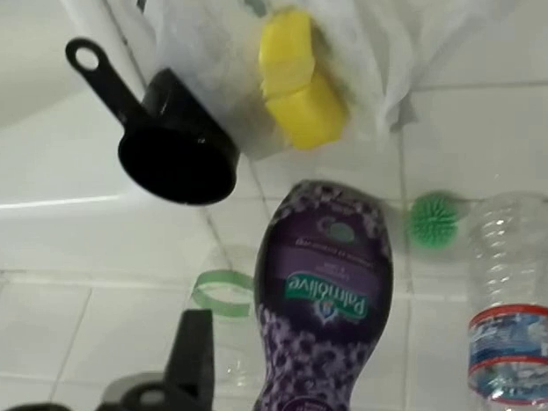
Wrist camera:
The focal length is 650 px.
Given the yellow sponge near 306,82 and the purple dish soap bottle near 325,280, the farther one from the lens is the purple dish soap bottle.
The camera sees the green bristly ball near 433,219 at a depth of 46 centimetres.
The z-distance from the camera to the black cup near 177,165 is 42 centimetres.
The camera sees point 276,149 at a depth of 43 centimetres.
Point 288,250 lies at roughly 45 centimetres from the camera.
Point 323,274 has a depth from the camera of 44 centimetres.
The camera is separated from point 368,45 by 35 centimetres.
